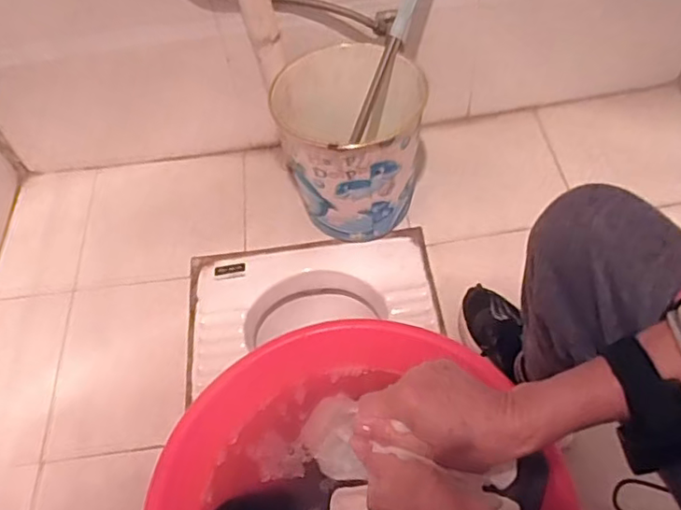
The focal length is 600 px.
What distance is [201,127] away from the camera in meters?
1.285

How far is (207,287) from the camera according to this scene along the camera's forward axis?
1112mm

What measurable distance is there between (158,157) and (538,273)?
1021mm

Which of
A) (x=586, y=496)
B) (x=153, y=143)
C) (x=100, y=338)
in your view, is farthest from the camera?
(x=153, y=143)

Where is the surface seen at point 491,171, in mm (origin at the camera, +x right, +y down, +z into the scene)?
(308, -170, 1217)

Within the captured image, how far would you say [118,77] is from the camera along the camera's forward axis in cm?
117.1

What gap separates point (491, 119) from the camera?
1.301 m

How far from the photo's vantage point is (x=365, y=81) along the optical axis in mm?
1134

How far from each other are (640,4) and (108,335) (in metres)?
1.157

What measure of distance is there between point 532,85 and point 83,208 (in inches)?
38.15

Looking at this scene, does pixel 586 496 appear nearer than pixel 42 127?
Yes

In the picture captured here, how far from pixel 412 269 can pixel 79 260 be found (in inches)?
24.64

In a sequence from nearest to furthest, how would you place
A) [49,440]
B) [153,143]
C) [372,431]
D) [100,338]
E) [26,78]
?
[372,431], [49,440], [100,338], [26,78], [153,143]

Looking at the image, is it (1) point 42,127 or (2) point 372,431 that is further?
(1) point 42,127

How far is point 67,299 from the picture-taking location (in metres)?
1.097

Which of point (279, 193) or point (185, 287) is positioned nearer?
point (185, 287)

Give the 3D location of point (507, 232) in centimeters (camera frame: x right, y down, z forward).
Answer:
(31.9, -4.4, 114.3)

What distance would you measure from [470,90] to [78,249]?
0.855 m

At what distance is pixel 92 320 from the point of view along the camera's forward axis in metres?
1.060

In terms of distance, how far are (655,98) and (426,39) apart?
532mm

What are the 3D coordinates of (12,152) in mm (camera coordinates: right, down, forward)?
(-681, -213, 1264)

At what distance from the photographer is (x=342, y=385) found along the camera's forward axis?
864 mm

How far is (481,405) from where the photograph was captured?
17.05 inches
